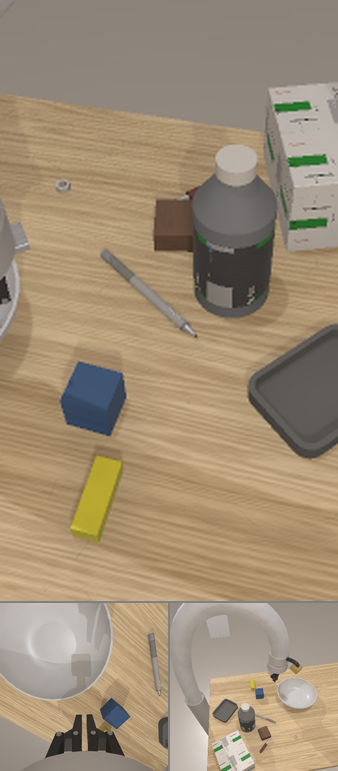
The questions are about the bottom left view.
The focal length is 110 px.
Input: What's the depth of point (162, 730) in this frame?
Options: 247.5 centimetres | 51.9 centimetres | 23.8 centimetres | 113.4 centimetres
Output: 23.8 centimetres
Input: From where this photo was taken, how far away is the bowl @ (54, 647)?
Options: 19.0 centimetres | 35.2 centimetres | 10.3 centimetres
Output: 19.0 centimetres
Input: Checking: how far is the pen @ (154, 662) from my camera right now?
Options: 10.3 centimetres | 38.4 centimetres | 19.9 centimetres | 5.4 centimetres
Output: 19.9 centimetres
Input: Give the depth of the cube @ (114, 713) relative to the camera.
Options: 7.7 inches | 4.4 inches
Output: 7.7 inches
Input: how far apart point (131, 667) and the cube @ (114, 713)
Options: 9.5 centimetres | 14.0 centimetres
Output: 9.5 centimetres
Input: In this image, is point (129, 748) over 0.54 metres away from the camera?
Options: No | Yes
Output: No
